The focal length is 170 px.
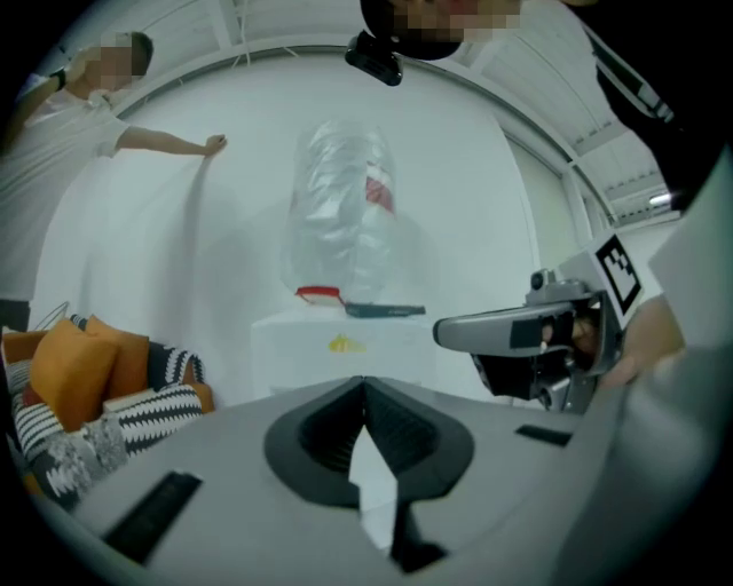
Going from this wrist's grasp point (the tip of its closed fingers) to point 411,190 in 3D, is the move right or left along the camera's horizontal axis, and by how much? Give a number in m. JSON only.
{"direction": "right", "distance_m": 0.172}

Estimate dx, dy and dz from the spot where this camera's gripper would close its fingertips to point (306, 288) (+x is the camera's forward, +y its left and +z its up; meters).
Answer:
(0.180, 0.111, 0.061)

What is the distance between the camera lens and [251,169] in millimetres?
521

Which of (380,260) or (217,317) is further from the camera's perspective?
(217,317)

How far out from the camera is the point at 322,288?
0.929ft

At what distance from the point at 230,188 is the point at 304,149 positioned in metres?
0.456

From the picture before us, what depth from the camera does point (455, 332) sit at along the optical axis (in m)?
0.114

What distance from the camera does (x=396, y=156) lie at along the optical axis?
24.26 inches

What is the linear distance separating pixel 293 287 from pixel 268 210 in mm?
421

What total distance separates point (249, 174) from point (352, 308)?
70.3 centimetres

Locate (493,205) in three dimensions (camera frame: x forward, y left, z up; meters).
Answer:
(0.685, -0.626, 0.435)

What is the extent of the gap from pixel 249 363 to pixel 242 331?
0.111 m

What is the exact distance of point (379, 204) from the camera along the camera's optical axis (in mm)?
301

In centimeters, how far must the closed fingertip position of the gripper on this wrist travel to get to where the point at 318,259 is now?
21.8

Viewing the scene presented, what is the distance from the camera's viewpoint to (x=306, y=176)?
0.285 metres

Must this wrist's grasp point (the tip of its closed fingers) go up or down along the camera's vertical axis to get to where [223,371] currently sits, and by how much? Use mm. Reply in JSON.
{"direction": "down", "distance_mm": 221}

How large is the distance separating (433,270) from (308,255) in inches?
18.39

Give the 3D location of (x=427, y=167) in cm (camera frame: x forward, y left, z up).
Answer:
(63.5, -27.0, 55.3)

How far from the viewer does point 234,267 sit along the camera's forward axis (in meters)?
0.502

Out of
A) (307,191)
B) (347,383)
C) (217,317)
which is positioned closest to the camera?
(347,383)

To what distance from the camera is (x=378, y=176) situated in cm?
30.2

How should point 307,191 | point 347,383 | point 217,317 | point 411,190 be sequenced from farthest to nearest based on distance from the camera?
point 411,190, point 217,317, point 307,191, point 347,383

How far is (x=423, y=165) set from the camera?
63.3 cm

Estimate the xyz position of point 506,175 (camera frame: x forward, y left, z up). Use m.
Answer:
(0.739, -0.839, 0.705)

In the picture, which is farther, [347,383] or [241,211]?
[241,211]

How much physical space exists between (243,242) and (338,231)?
0.449 metres
